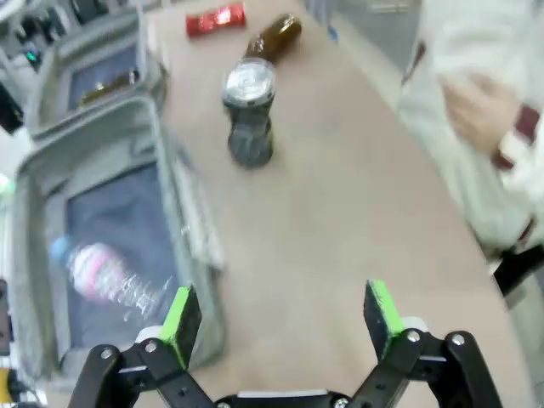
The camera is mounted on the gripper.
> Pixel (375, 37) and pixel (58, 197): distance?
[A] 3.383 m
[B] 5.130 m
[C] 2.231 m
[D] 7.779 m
C
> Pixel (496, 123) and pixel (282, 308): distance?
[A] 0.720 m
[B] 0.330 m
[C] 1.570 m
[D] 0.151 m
B
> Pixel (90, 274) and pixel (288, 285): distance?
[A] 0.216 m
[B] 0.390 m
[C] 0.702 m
A
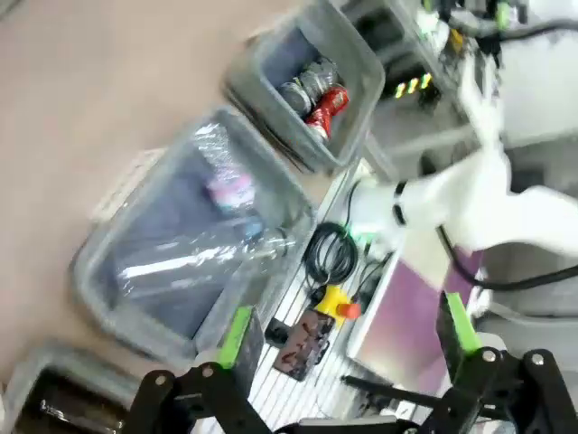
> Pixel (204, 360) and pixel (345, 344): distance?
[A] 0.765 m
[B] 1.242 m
A
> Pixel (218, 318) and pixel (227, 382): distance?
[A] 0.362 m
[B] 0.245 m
A
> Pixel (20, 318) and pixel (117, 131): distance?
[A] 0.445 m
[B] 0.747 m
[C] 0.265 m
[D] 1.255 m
C
